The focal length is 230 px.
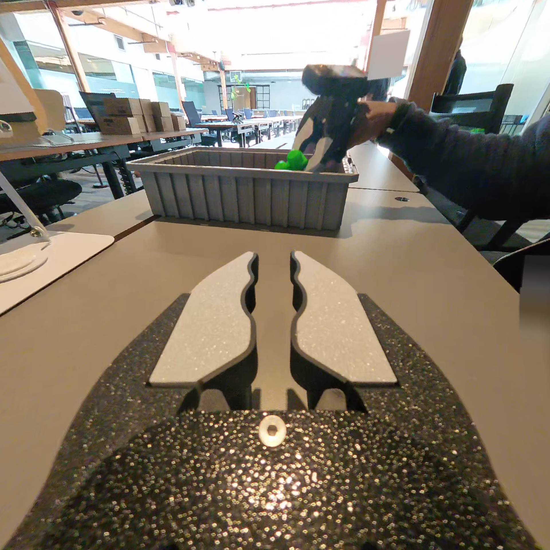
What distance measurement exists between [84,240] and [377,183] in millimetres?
753

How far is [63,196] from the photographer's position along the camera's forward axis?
1.704m

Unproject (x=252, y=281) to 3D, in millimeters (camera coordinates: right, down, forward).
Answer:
(-10, 3, 100)

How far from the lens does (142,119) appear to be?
7.472 ft

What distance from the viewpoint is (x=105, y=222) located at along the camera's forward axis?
0.455m

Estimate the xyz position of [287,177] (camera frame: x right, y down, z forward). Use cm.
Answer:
(2.0, -15.9, 37.8)

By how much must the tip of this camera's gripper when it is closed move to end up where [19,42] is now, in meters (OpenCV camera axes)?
(-5.522, -4.998, 4.836)

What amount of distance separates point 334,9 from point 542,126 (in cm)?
710.2

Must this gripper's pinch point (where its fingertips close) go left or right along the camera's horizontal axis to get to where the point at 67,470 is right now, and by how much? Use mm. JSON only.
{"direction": "left", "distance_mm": 41}

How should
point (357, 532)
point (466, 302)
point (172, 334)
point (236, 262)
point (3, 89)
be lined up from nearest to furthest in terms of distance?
point (357, 532)
point (172, 334)
point (236, 262)
point (466, 302)
point (3, 89)

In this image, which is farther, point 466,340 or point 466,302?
point 466,302

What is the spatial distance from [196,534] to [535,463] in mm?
222

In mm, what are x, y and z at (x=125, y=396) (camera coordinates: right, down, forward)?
(-38, 31, 59)

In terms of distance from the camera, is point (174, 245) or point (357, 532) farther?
point (174, 245)

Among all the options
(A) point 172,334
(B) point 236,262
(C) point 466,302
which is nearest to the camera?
(A) point 172,334

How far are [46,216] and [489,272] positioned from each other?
8.454 ft

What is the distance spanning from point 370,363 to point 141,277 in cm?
31.5

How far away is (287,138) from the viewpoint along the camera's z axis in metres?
1.908

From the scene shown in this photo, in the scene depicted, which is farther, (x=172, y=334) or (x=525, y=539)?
(x=172, y=334)

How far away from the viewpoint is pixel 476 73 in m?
3.589

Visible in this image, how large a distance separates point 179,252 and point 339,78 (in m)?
0.340

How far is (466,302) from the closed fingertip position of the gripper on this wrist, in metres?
0.264

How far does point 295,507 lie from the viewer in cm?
3.9

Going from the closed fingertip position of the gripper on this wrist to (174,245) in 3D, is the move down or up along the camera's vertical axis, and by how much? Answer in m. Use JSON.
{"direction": "up", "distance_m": 0.038}

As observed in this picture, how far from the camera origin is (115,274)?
31.1 centimetres

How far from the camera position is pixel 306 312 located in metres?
0.084

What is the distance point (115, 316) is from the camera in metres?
0.248
